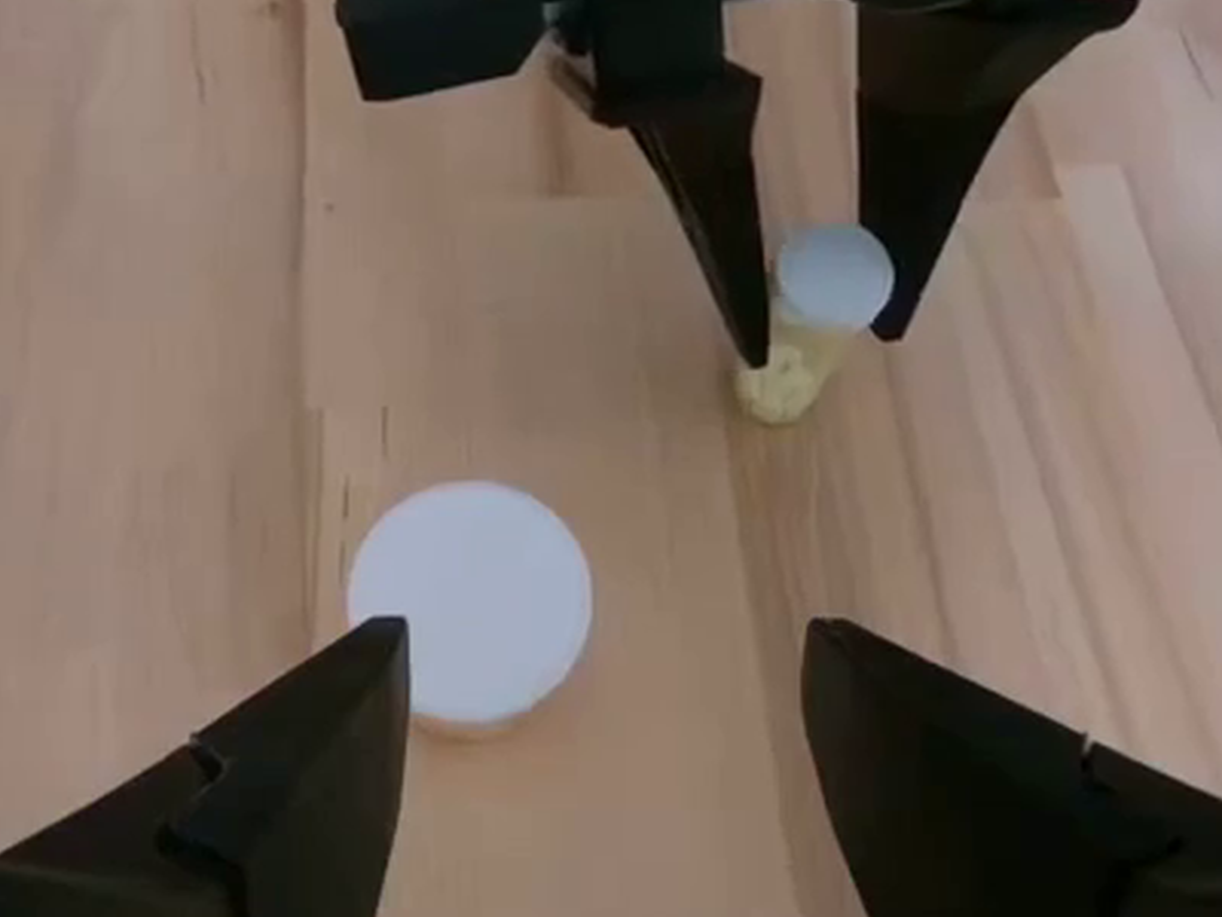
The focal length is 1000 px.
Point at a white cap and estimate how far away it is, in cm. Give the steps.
Position in the image: (465, 560)
Edge pixels: (409, 500), (543, 697)
Size in the image = √((543 - 409)² + (697 - 500)²) = 238 px
Real size ≈ 4.4 cm
Depth = focal length × real size / size in the image = 1000 × 4.4 / 238 = 18.5 cm
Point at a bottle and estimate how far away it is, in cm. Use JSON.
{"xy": [832, 264], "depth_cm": 21.9}
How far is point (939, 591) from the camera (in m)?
0.255
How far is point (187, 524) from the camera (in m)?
0.249
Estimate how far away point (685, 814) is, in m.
0.231
